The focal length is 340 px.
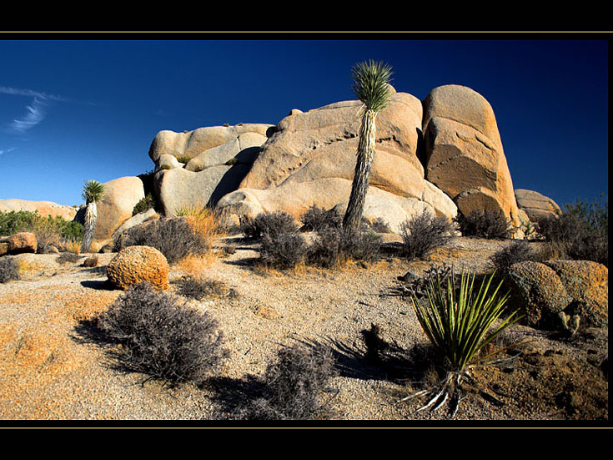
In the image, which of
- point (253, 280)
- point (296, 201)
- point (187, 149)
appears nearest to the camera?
point (253, 280)

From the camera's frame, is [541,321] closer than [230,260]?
Yes

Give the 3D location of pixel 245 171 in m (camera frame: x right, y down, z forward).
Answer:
(-4.01, -3.83, 22.05)

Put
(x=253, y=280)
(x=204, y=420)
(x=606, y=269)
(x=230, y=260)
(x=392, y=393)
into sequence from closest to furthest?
(x=204, y=420) < (x=392, y=393) < (x=606, y=269) < (x=253, y=280) < (x=230, y=260)

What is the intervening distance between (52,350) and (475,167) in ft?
59.4

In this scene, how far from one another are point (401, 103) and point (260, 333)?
675 inches

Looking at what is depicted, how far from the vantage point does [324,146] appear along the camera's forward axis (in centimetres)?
1807

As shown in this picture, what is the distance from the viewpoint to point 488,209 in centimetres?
1665

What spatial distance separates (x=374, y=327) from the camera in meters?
4.83

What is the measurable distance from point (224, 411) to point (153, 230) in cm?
555

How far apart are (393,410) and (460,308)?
125 cm

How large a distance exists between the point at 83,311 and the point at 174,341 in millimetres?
1673

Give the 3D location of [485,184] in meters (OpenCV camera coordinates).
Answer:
(8.87, -2.28, 17.14)

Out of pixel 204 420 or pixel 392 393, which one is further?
pixel 392 393

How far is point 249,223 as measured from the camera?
1063cm

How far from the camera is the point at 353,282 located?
701 cm

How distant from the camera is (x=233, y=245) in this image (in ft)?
32.0

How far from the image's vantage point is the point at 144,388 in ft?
10.7

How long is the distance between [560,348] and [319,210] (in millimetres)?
8857

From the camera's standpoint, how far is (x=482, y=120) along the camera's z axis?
18157 millimetres

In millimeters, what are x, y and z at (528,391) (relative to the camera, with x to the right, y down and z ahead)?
(2085, 1516, 3272)

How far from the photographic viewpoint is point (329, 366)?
352 centimetres

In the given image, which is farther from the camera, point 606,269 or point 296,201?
point 296,201
